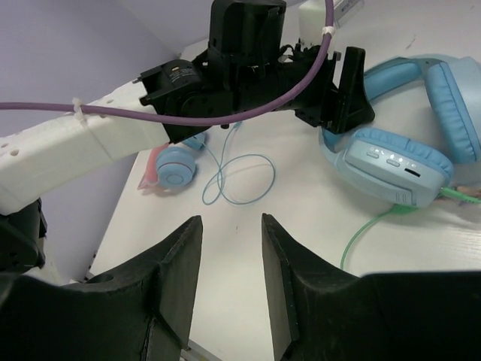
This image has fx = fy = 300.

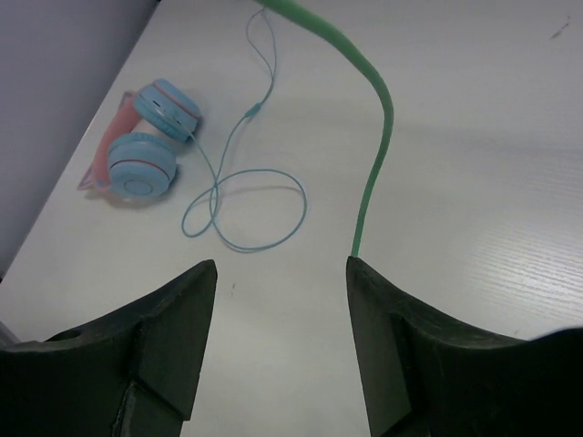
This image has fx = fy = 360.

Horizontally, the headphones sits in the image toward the left.
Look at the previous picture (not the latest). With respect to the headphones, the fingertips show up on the left side of the frame.
